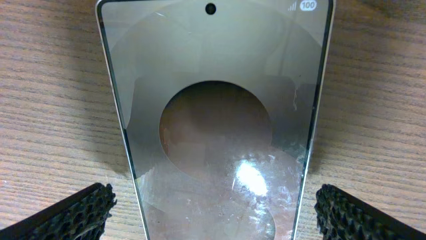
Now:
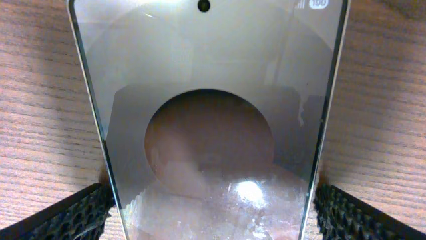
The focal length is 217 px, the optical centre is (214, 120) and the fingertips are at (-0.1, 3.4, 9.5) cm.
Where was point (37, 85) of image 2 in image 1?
[66, 79]
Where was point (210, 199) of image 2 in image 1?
[216, 179]
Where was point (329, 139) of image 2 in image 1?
[320, 124]
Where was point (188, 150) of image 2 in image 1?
[196, 133]
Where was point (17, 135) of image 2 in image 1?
[48, 123]
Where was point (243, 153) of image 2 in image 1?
[245, 138]
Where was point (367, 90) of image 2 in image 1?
[355, 81]
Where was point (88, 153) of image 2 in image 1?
[109, 139]
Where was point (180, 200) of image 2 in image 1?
[187, 180]
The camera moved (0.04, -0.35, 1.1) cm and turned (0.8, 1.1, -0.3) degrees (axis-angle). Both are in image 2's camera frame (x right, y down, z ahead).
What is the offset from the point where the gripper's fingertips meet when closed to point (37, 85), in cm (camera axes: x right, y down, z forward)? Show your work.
Same point in image 1: (66, 79)
Lens distortion: small
With the camera's turn undone = (66, 79) rotated by (-0.8, -1.1, 0.3) degrees = (60, 81)
Disparity in x = 60 − 37 = 23 px
Pixels from centre = 60 − 214 = -154 px
Depth = (focal length × move right − pixels from centre × move ahead) / disparity = (217 × 0.04 − (-154) × 1.1) / 23 = (8.68 − (-169.4)) / 23 = 178.08 / 23 = 7.7 cm
Right of the camera = (x − centre x) × depth / focal length = (37 − 214) × 7.7 / 217 = -6.3 cm
Down from the camera = (y − centre y) × depth / focal length = (85 − 120) × 7.7 / 217 = -1.2 cm
Offset = (right, down, depth) − fingertips = (-6.3, -1.2, 7.7) − (-0.1, 3.4, 9.5) = (-6.2, -4.6, -1.8) cm
Would the fingertips close on that exact spot? no
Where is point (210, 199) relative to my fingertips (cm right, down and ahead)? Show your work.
Same point in image 1: (216, 179)
Lens distortion: small
With the camera's turn undone = (216, 179) rotated by (-0.8, -1.1, 0.3) degrees = (212, 182)
Disparity in y = 182 − 199 = -17 px
Pixels from centre = 182 − 120 = 62 px
Depth = (focal length × move down − pixels from centre × move ahead) / disparity = (217 × (-0.35) − 62 × 1.1) / (-17) = (-75.95 − 68.2) / (-17) = -144.15 / (-17) = 8.5 cm
Right of the camera = (x − centre x) × depth / focal length = (210 − 214) × 8.5 / 217 = -0.2 cm
Down from the camera = (y − centre y) × depth / focal length = (199 − 120) × 8.5 / 217 = 3.1 cm
Offset = (right, down, depth) − fingertips = (-0.2, 3.1, 8.5) − (-0.1, 3.4, 9.5) = (-0.1, -0.3, -1.0) cm
Would the fingertips close on that exact spot? yes
